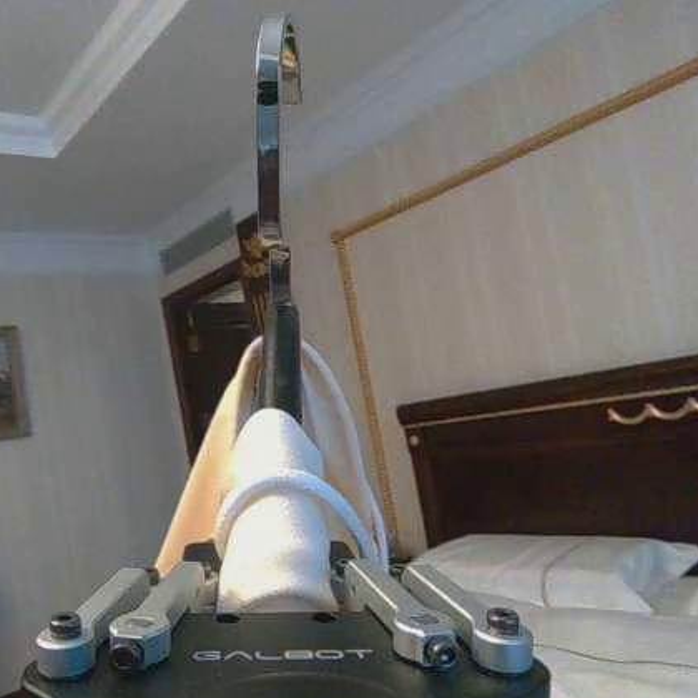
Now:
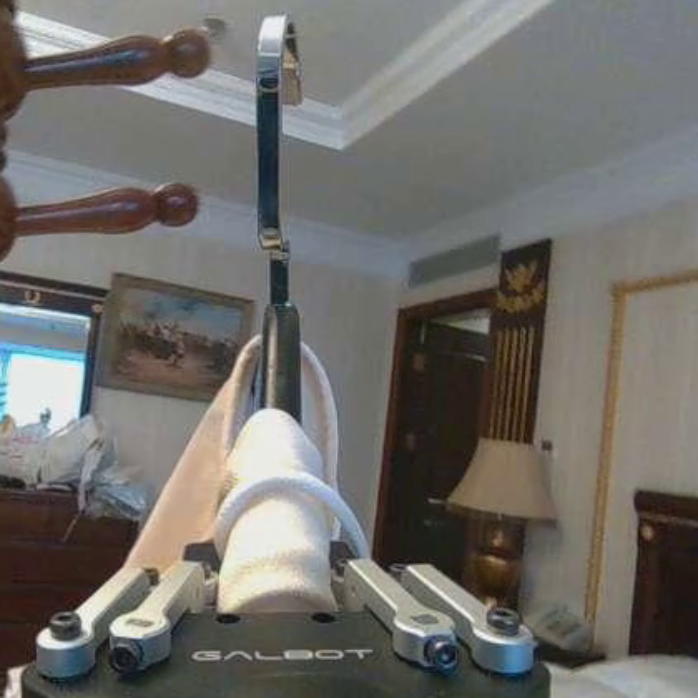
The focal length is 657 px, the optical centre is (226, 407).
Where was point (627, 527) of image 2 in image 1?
[398, 441]
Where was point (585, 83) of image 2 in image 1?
[254, 60]
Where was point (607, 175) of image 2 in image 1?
[301, 138]
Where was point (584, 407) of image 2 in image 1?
[339, 347]
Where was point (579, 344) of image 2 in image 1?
[320, 293]
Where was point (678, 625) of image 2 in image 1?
[457, 510]
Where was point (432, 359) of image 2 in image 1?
[204, 338]
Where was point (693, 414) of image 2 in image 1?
[421, 330]
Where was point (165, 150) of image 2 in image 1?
out of view
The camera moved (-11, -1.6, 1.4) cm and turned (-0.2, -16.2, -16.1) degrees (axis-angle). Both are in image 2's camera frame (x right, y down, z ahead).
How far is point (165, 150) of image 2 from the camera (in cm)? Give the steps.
Match in image 1: out of view, so can't triangulate
Estimated depth ≈ 306.9 cm
